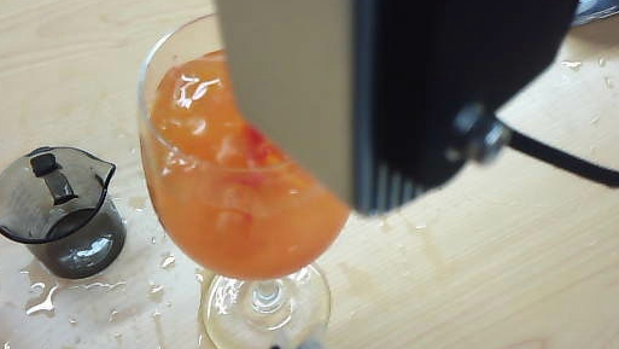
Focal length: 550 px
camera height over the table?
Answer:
325 mm.
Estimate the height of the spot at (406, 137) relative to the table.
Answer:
281 mm.
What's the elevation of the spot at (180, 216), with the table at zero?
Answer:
166 mm.
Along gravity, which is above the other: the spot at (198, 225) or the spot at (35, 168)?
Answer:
The spot at (198, 225).
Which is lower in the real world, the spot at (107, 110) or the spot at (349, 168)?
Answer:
The spot at (107, 110).
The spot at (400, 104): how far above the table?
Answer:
285 mm.
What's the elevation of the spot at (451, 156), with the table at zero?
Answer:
278 mm.
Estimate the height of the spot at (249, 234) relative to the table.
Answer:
166 mm.
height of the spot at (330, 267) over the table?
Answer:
0 mm.
